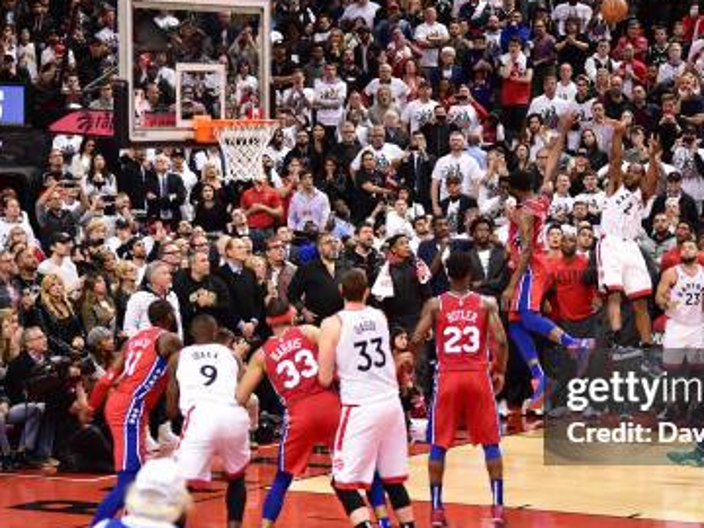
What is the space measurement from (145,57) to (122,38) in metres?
0.50

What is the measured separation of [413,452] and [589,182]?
532 cm

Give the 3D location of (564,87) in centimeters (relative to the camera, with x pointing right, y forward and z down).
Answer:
(286, 2616, -239)

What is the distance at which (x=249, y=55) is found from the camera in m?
20.4

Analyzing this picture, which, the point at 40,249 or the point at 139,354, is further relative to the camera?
the point at 40,249

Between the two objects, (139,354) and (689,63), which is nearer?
(139,354)

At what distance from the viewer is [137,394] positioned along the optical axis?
13.7 meters

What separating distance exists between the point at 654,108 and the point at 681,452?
26.9 ft

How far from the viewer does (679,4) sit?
94.5ft

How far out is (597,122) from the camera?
81.8 ft

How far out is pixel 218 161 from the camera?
23960 millimetres

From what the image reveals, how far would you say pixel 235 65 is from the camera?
20.2m

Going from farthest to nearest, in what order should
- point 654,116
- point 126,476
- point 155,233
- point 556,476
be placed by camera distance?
point 654,116
point 155,233
point 556,476
point 126,476

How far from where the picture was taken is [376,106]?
26.4 meters

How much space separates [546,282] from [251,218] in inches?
166

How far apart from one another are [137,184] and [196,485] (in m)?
7.18

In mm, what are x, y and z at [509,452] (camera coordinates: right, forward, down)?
(1546, 19050, 1854)

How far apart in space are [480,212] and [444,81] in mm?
4328

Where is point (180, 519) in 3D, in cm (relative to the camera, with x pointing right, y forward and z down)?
(-65, 744, 97)

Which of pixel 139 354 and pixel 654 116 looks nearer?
pixel 139 354

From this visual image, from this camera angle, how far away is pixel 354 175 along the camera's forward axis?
80.3 ft

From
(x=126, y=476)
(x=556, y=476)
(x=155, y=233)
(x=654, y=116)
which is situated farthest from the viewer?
(x=654, y=116)

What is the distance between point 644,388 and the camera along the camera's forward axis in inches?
795
